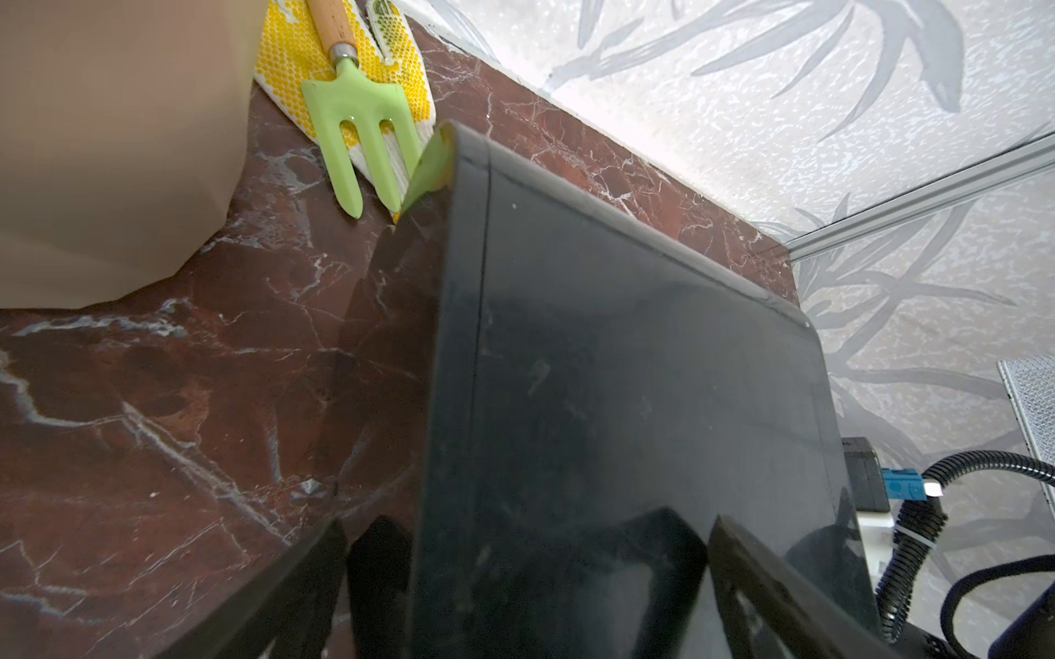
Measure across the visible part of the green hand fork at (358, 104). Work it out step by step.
True size ≈ 6.9 cm
Endpoints: (311, 119), (403, 90)
Size in the image = √((403 − 311)² + (119 − 90)²) = 96 px
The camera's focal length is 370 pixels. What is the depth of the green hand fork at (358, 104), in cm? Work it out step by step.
Distance from the camera = focal length × true size / size in the image = 370 × 6.9 / 96 = 26.6 cm
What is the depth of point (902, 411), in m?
0.592
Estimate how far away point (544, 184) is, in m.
0.102
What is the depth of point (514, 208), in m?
0.092
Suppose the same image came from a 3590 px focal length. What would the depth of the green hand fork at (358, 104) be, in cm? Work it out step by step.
Distance from the camera = focal length × true size / size in the image = 3590 × 6.9 / 96 = 258.0 cm
